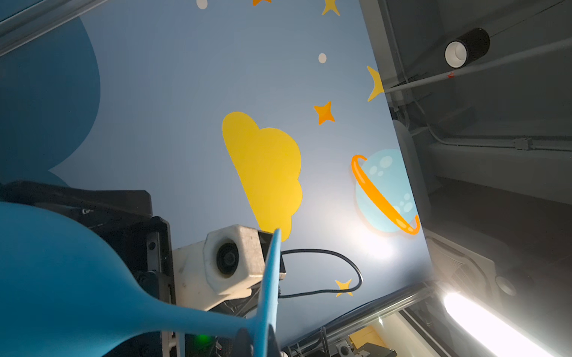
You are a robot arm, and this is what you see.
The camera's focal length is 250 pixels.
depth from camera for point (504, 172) 2329mm
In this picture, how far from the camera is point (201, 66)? 592mm
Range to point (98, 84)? 546mm
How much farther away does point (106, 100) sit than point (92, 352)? 468mm
